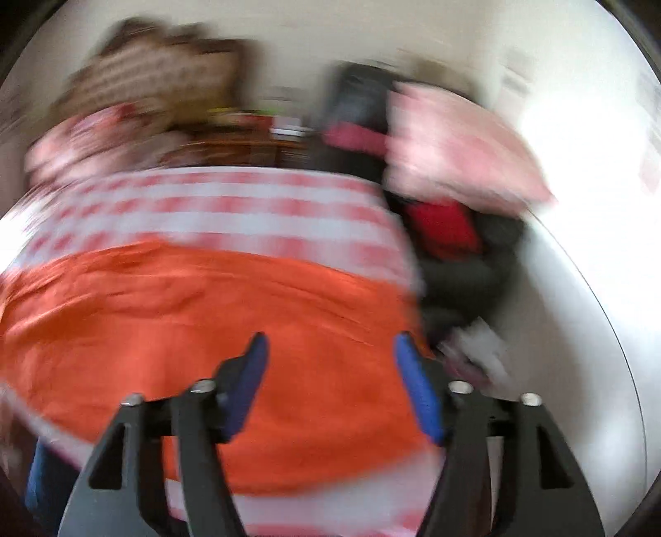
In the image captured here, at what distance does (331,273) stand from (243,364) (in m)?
0.200

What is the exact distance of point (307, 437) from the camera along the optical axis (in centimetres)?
16.4

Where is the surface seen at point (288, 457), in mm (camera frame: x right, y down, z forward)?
(-32, 133, 150)

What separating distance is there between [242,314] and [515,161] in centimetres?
82.1

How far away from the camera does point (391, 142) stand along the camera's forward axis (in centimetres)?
86.3

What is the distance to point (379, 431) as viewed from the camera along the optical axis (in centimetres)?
17.2

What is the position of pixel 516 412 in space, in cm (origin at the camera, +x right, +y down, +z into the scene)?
(6.1, 4.6, 5.9)

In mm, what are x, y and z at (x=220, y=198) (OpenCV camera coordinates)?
(-191, -132, 394)

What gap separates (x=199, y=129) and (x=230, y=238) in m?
1.362

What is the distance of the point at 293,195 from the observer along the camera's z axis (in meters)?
0.426

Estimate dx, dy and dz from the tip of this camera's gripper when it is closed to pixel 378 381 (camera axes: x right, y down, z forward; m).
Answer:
(0.038, 0.055, 0.073)

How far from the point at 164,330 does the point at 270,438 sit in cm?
13.3

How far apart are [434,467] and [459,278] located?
0.652 metres

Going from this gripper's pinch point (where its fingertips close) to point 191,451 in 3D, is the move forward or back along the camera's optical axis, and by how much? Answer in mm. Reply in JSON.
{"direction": "back", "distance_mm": 84}

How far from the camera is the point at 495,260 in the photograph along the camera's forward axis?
0.717 m

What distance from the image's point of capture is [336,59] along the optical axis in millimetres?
1014

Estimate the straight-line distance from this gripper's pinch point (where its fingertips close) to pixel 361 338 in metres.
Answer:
0.106

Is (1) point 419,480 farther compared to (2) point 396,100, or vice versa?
(2) point 396,100

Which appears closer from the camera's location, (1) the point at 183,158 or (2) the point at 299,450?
(2) the point at 299,450

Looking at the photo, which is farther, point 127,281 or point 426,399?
point 127,281

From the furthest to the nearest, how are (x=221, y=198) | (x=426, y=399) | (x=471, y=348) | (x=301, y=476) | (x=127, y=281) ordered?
(x=471, y=348) → (x=221, y=198) → (x=127, y=281) → (x=301, y=476) → (x=426, y=399)

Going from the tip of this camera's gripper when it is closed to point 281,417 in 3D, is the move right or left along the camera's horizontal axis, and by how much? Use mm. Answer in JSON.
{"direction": "left", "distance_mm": 40}

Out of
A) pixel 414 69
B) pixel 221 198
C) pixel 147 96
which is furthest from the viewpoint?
pixel 147 96

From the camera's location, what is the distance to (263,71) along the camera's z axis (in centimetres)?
105.8

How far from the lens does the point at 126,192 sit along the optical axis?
0.387 meters

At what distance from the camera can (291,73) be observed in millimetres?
1073

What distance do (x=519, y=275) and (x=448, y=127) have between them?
1.872 ft
